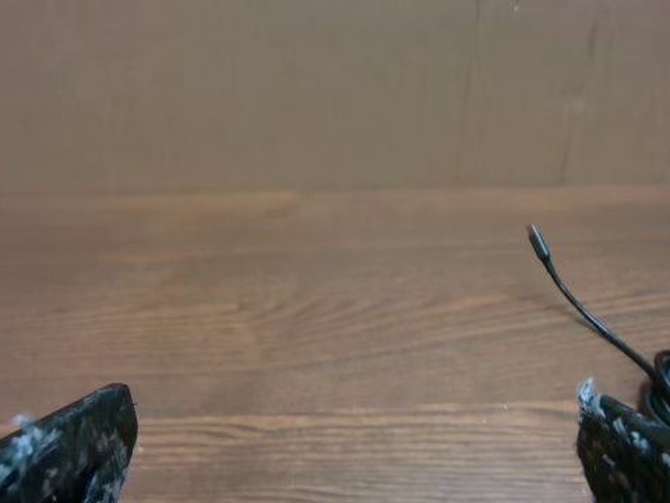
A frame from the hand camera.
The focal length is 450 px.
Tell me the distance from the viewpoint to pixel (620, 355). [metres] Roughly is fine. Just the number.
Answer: 0.33
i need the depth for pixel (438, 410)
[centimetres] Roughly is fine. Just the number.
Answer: 30
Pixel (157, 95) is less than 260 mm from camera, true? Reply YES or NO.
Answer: NO
